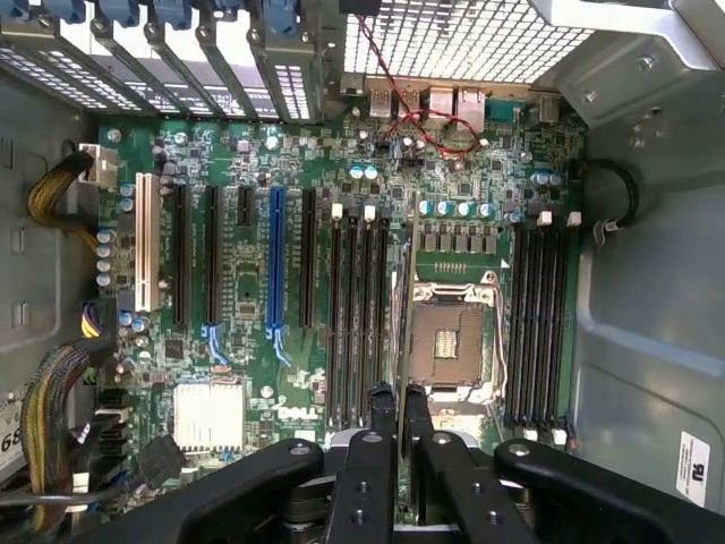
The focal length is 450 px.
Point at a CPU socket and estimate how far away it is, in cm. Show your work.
Location: (453, 339)
Opposite edges: (445, 387), (448, 304)
Size in pixels = √((448 − 445)² + (387 − 304)²) = 83 px
Real size ≈ 5.7 cm
Depth = focal length × real size / size in pixels = 450 × 5.7 / 83 = 30.9 cm
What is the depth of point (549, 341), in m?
0.309
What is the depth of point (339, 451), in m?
0.111
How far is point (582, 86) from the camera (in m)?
0.232
